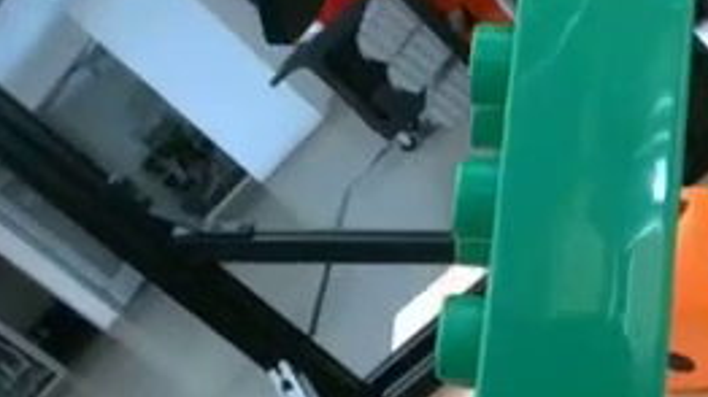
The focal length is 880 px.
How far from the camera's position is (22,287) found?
17.415 ft

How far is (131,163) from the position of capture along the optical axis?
5160 mm

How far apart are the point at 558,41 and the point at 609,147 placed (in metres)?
0.013

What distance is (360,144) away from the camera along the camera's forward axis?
4.788 meters

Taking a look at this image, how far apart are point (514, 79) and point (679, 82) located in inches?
0.69

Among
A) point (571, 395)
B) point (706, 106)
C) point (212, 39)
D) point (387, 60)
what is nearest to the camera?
point (571, 395)

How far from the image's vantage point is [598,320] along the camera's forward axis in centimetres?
8.5

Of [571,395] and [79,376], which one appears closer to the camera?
[571,395]

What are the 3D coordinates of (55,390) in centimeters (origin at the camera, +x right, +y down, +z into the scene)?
(-184.1, 119.8, 546.0)

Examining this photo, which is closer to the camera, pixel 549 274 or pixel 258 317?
pixel 549 274

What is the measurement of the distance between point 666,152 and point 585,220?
0.011 m

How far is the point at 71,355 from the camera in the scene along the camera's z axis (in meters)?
5.454

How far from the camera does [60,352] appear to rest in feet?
17.685

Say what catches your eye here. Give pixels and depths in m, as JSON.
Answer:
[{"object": "green block", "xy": [568, 276], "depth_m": 0.087}]

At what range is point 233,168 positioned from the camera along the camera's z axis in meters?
5.284

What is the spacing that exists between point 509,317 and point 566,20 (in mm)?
33

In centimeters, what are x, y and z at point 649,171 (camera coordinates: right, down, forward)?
(3.1, -0.3, 8.9)

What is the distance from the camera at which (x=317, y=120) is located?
5.300 meters
